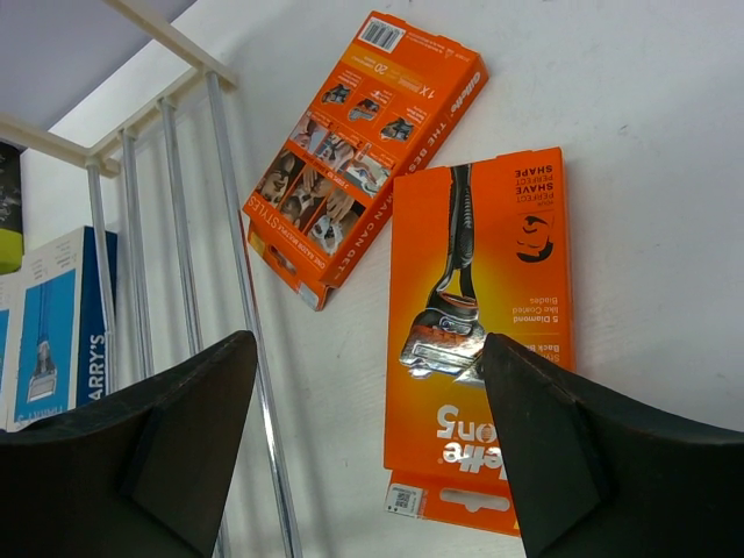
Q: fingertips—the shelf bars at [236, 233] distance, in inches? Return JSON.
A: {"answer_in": 8.7}
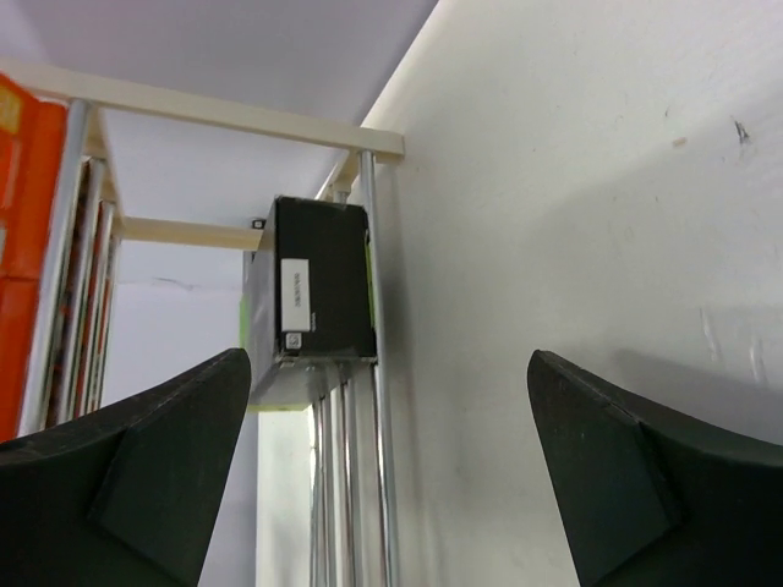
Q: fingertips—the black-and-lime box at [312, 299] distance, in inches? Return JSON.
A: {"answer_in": 4.6}
